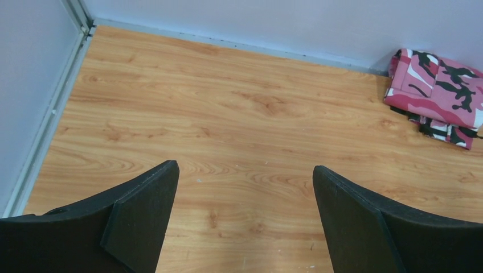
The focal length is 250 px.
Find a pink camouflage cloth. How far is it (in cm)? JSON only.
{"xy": [435, 90], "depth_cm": 60.5}
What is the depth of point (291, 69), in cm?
63.4
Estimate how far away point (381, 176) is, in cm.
56.5
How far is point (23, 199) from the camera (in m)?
0.433
